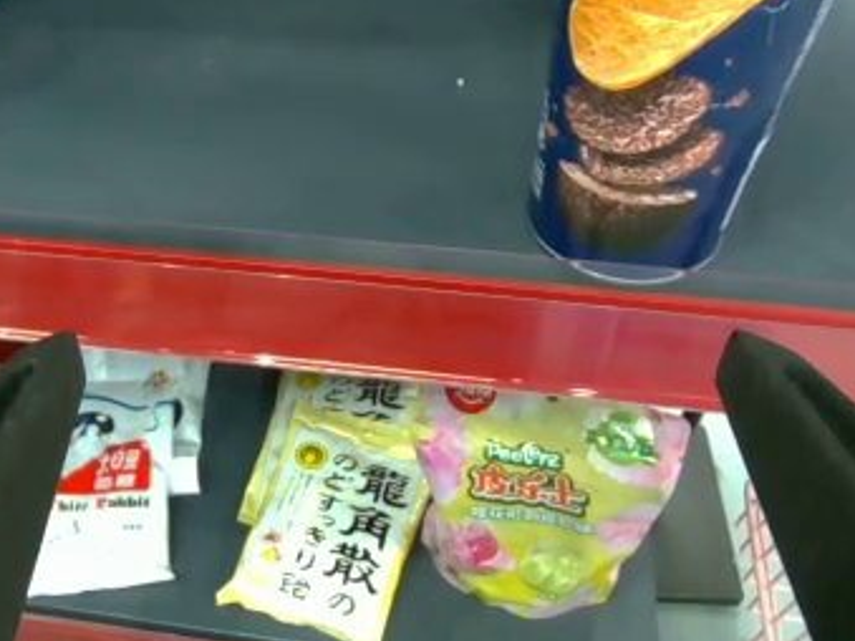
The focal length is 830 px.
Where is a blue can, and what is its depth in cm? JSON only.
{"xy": [697, 8], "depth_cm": 19.5}
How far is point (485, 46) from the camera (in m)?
0.355
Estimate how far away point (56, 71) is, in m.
0.355
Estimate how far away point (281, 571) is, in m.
0.614
